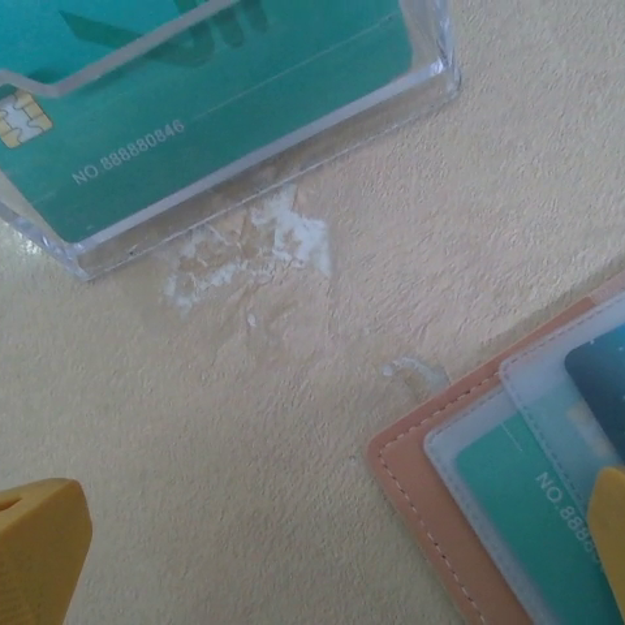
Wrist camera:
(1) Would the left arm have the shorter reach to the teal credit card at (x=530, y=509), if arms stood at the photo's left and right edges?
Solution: no
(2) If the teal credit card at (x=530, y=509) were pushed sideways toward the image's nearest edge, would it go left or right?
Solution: right
